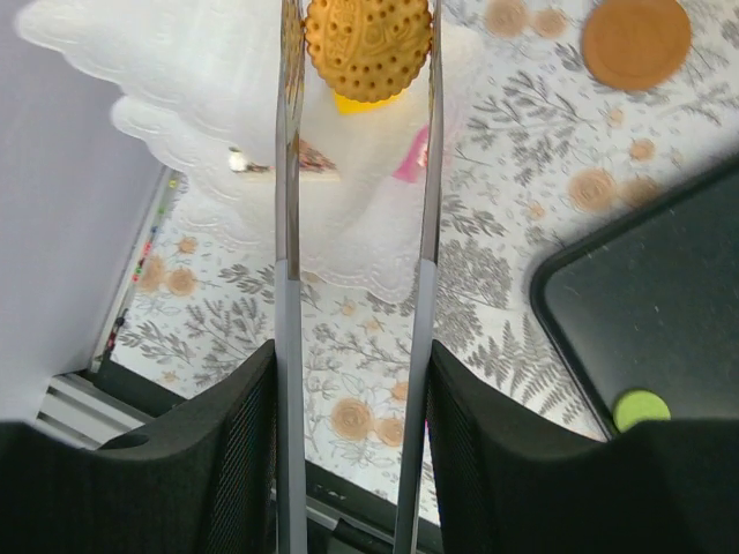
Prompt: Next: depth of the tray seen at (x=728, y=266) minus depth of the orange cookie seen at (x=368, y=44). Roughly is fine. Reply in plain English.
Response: Along the optical axis, the tray seen at (x=728, y=266) is offset behind the orange cookie seen at (x=368, y=44) by 0.28 metres.

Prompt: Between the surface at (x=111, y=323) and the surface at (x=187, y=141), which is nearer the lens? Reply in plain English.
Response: Of the surface at (x=187, y=141) and the surface at (x=111, y=323), the lower depth value goes to the surface at (x=187, y=141).

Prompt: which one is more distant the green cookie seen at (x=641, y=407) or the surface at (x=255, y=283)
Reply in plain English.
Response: As for the green cookie seen at (x=641, y=407) and the surface at (x=255, y=283), the farther away is the surface at (x=255, y=283).

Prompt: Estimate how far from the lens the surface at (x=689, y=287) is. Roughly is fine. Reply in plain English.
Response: The camera is separated from the surface at (x=689, y=287) by 0.43 metres.

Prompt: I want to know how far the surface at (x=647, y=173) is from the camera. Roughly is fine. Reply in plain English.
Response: The depth of the surface at (x=647, y=173) is 0.44 metres.

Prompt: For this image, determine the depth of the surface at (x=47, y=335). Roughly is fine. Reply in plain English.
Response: Relative to the camera, the surface at (x=47, y=335) sits at a depth of 0.49 metres.

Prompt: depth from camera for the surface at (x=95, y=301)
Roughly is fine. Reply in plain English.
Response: The depth of the surface at (x=95, y=301) is 0.53 metres.

